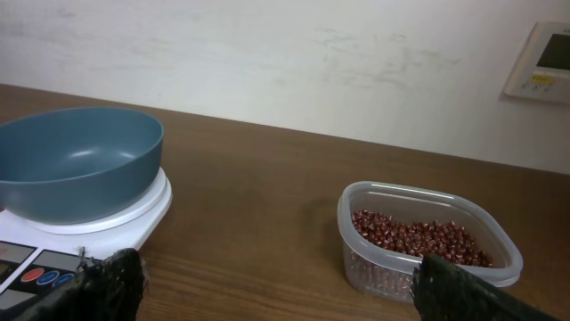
[request] Which is nearer in depth, the wall panel at (542, 61) or point (433, 212)?
[reply] point (433, 212)
[request] How far is the pale wall at (294, 62) from me, looking through this camera in inches?
[reply] 22.3 inches
[request] How far does the camera sit from point (473, 246) in inches?
[reply] 11.7 inches
[request] In this picture, how far from the camera is point (137, 104) in inches?
[reply] 25.9 inches
[request] what depth is point (277, 257) at
In inches, please.
[reply] 12.6 inches
[request] Estimate depth: point (220, 263). In inches, please.
[reply] 11.9 inches
